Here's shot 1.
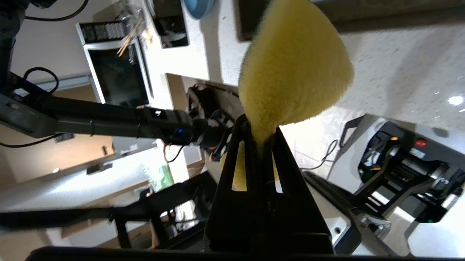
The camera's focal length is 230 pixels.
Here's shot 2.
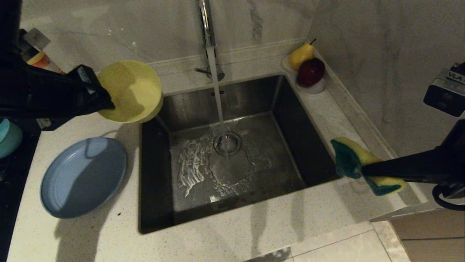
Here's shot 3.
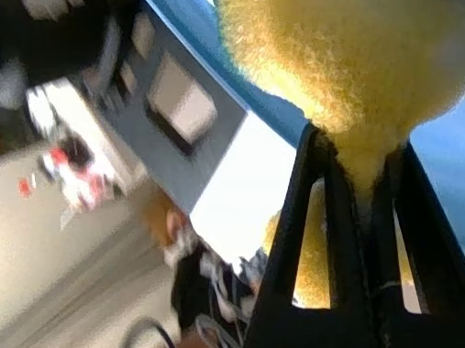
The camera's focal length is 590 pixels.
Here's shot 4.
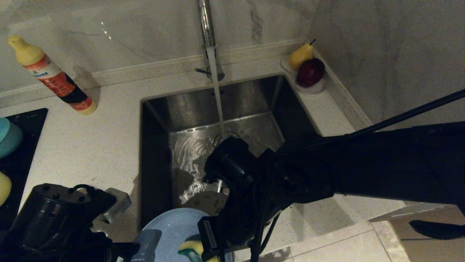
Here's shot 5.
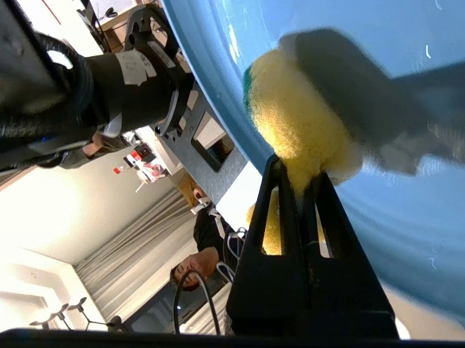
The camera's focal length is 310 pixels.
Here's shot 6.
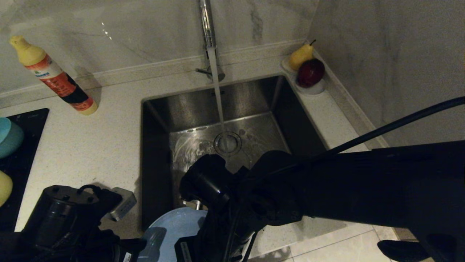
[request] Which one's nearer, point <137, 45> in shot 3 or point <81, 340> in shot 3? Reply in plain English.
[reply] Point <137, 45> in shot 3, it seems.
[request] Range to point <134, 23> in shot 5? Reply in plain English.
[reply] The camera is 13.6 in from point <134, 23> in shot 5.
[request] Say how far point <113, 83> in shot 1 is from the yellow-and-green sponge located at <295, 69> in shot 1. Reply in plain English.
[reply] Roughly 57.5 in in a straight line.
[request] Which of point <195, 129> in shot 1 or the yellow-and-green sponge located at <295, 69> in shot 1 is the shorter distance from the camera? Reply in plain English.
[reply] The nearer one is the yellow-and-green sponge located at <295, 69> in shot 1.
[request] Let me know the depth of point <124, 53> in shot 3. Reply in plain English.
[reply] Somewhere near 16.3 in.
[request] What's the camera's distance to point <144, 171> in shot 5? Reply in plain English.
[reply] About 61.6 in from the camera.
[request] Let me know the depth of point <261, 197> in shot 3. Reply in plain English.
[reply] Approximately 14.7 in.
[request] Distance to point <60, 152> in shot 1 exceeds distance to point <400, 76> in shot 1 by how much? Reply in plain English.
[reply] About 106.9 in.
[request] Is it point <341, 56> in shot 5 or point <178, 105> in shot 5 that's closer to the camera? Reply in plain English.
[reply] Point <341, 56> in shot 5, by the look of it.
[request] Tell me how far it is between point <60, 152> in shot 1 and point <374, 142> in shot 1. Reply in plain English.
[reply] ~135.8 in
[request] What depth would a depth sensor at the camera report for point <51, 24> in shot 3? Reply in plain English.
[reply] That's 14.4 in.
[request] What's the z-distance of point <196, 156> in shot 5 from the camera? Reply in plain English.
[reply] Its depth is about 15.5 in.
